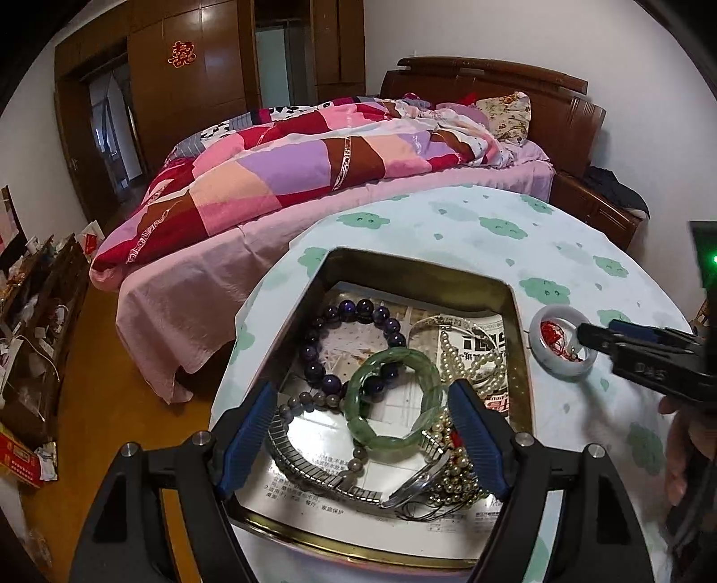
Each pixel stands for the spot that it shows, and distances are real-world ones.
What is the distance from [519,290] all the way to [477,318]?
0.076m

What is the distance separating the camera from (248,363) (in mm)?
195

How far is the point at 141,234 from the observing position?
535mm

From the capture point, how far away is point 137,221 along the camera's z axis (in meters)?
0.559

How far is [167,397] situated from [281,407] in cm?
83.2

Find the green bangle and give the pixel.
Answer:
(395,399)

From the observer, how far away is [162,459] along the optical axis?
0.060 meters

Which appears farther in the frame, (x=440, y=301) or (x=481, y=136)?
(x=481, y=136)

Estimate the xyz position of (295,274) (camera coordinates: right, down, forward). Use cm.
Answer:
(-6.3, -3.3, 25.9)

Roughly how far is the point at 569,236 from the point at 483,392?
322 millimetres

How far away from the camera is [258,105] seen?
6.831 feet

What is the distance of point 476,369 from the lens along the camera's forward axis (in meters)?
0.171

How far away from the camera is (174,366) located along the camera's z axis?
691 millimetres

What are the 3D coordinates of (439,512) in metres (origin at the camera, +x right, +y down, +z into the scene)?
(0.044, 0.114, 0.119)

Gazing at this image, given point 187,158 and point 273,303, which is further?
point 187,158

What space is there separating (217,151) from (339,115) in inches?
20.21

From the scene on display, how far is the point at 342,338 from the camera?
0.207 meters

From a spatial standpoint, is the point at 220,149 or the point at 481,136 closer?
the point at 220,149
